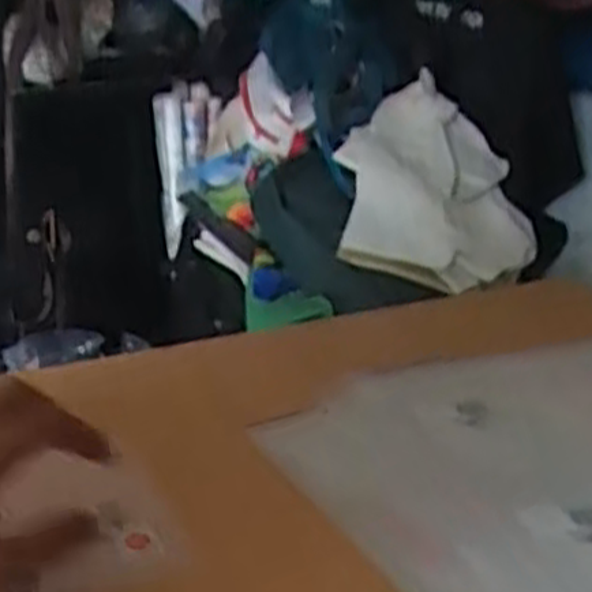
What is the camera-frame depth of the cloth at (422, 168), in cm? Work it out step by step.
Edges: (427, 68), (427, 287)
Physical size across the line of sight ≈ 28.8 cm
Size in the image = 287 − 68 = 219 px
Focal length ≈ 1010 px
Depth = focal length × physical size ÷ size in the image = 1010 × 28.8 ÷ 219 = 132.8 cm
